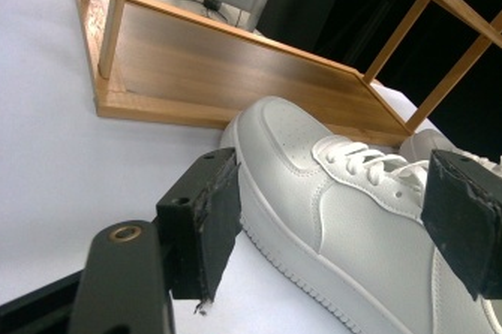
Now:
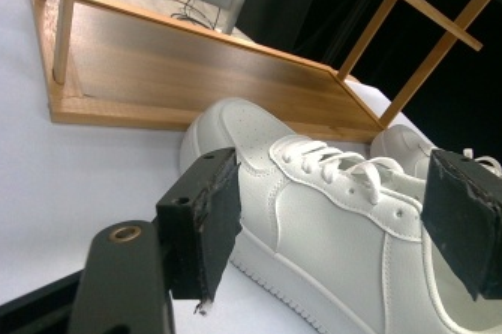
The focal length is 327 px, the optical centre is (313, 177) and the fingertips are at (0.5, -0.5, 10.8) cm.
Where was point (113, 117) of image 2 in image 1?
[155, 113]
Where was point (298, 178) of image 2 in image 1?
[343, 180]
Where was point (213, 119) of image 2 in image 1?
[255, 117]
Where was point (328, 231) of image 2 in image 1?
[374, 234]
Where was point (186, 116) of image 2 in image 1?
[223, 114]
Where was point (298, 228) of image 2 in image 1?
[343, 230]
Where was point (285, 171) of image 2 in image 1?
[329, 171]
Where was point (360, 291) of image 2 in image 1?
[406, 297]
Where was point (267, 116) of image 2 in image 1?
[306, 115]
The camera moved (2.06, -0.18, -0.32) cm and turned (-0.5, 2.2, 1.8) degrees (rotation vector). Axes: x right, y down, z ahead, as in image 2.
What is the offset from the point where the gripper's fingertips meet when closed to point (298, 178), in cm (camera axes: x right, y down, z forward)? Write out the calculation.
Same point in image 1: (343, 180)
Lens distortion: small
With the camera's turn undone = (343, 180) rotated by (0.5, -2.2, -1.8) degrees = (330, 176)
Parallax in x = 330 - 298 = 32 px
Pixels from centre = 330 - 313 = 17 px
Depth = (focal length × move right - pixels from centre × move ahead) / parallax = (327 × 2.06 - 17 × (-0.32)) / 32 = (673.62 - (-5.44)) / 32 = 679.06 / 32 = 21.2 cm
Right of the camera = (x - centre x) × depth / focal length = (298 - 313) × 21.2 / 327 = -1.0 cm
Down from the camera = (y - centre y) × depth / focal length = (178 - 177) × 21.2 / 327 = 0.1 cm
From the fingertips = (right, down, depth) - fingertips = (-1.0, 0.1, 21.2) - (0.5, -0.5, 10.8) = (-1.5, 0.6, 10.4) cm
Between the fingers? no
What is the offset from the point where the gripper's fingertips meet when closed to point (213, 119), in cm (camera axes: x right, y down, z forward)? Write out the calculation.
Same point in image 1: (255, 117)
Lens distortion: small
With the camera's turn undone = (255, 117) rotated by (0.5, -2.2, -1.8) degrees = (240, 116)
Parallax in x = 240 - 213 = 27 px
Pixels from centre = 240 - 313 = -73 px
Depth = (focal length × move right - pixels from centre × move ahead) / parallax = (327 × 2.06 - (-73) × (-0.32)) / 27 = (673.62 - 23.36) / 27 = 650.26 / 27 = 24.1 cm
Right of the camera = (x - centre x) × depth / focal length = (213 - 313) × 24.1 / 327 = -7.4 cm
Down from the camera = (y - centre y) × depth / focal length = (119 - 177) × 24.1 / 327 = -4.3 cm
From the fingertips = (right, down, depth) - fingertips = (-7.4, -4.3, 24.1) - (0.5, -0.5, 10.8) = (-7.9, -3.8, 13.3) cm
Between the fingers? no
